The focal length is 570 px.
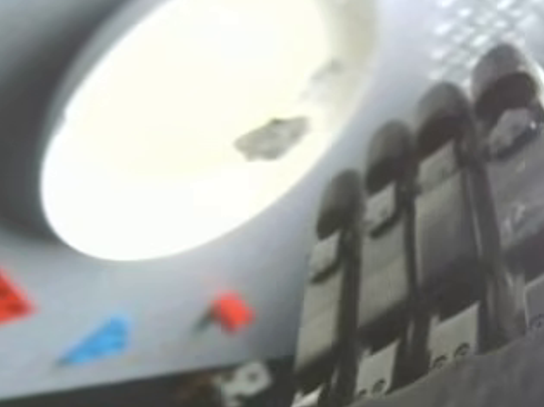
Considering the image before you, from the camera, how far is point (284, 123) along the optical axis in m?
0.37

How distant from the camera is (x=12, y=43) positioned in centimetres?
22.7

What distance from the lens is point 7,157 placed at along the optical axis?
0.864 feet

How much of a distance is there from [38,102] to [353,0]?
14.7cm

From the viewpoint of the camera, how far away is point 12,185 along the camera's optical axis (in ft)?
0.91

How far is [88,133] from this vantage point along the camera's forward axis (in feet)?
0.92

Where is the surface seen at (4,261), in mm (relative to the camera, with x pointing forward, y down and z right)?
(311, 31, -133)

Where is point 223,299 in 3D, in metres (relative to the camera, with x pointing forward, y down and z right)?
(0.546, 0.091, -0.046)

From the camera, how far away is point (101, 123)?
28.1 cm

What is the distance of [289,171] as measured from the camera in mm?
391

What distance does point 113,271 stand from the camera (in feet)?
1.27

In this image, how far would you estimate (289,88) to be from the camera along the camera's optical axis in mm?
353

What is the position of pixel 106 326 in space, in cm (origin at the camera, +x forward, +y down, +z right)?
(44.0, 9.3, -12.2)

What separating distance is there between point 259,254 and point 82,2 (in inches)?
12.63
